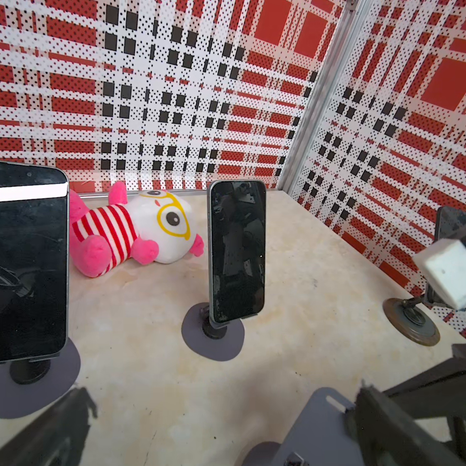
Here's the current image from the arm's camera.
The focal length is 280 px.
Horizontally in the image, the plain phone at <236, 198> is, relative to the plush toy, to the right.
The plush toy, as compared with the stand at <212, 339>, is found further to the left in the image.
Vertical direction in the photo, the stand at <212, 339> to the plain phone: up.
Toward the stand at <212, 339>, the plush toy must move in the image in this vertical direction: down.
